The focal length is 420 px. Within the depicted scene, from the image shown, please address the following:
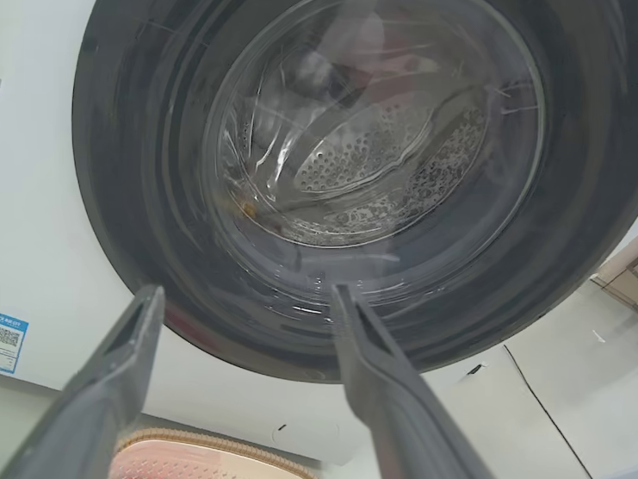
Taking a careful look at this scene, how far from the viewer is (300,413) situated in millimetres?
575

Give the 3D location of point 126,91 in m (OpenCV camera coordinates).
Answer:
(-0.139, -0.109, 0.299)

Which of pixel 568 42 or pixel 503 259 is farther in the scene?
pixel 503 259

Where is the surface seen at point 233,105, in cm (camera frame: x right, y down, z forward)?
(-7.1, -11.2, 35.8)

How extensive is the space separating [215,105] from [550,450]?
4.849 feet

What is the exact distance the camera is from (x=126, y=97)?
0.302 metres

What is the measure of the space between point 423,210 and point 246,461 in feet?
1.149

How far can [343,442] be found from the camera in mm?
641

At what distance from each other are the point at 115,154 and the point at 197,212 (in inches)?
3.58

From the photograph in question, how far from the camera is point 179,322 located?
404 mm

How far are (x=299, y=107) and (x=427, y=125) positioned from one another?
0.118 m

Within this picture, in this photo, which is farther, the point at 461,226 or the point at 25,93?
the point at 461,226

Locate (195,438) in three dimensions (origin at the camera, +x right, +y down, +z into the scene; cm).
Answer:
(-13.6, 22.5, 43.9)

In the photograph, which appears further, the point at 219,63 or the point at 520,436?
the point at 520,436

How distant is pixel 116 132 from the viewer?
0.313 metres

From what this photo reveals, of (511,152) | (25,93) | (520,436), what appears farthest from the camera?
(520,436)

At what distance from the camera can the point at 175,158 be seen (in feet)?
1.156

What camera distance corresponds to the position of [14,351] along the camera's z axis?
0.440 m

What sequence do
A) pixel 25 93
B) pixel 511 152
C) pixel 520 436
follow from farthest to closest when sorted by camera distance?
pixel 520 436 > pixel 511 152 > pixel 25 93

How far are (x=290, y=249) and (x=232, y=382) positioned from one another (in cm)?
20.1

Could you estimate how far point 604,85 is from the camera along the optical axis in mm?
353

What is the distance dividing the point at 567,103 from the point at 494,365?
53.66 inches

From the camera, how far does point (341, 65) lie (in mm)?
366
